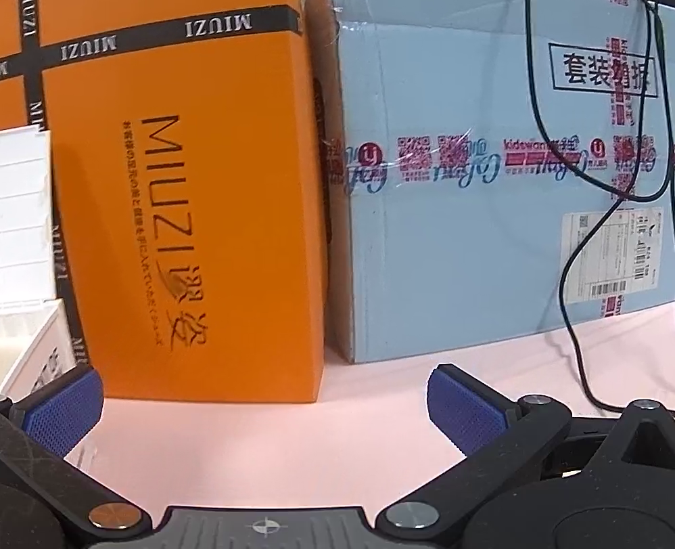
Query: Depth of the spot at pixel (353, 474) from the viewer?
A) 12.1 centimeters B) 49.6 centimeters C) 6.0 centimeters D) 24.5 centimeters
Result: D) 24.5 centimeters
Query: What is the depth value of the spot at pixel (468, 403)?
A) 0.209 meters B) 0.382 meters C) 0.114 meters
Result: C) 0.114 meters
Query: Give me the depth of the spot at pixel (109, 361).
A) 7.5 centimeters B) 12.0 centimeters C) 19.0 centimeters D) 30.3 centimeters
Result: D) 30.3 centimeters
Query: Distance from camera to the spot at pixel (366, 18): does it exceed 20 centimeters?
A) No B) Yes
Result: B) Yes
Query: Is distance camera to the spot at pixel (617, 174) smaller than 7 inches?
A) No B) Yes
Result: A) No
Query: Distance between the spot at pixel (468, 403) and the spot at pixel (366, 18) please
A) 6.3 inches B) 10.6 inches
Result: B) 10.6 inches
